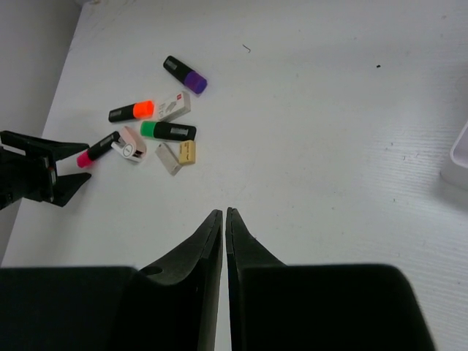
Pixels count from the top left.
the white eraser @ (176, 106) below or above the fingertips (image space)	Above.
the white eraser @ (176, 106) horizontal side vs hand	Left.
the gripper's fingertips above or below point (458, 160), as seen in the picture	Below.
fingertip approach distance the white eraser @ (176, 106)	286 millimetres.
